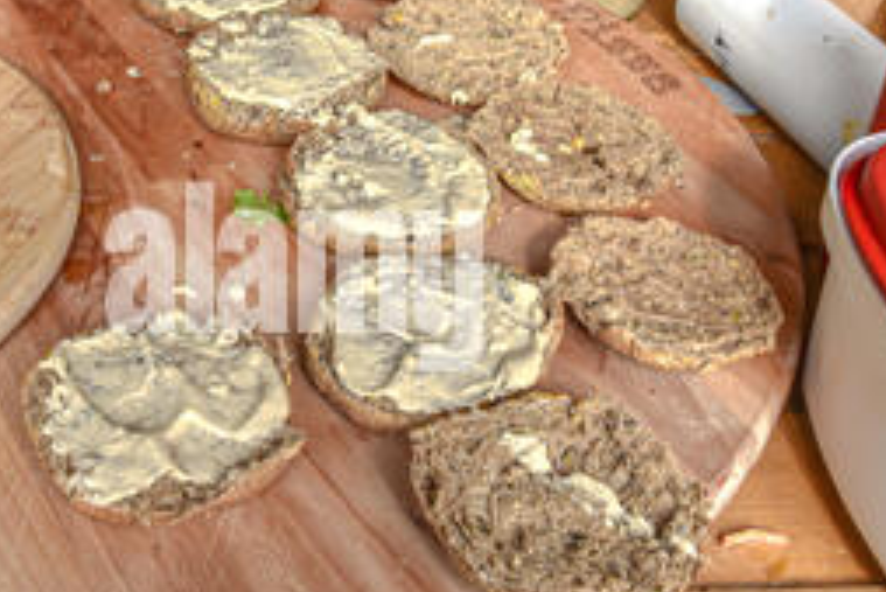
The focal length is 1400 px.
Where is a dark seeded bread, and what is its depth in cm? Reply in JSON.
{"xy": [562, 509], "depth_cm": 57.3}
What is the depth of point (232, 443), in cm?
58.4
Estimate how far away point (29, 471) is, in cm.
58.0
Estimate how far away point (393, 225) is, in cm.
68.6
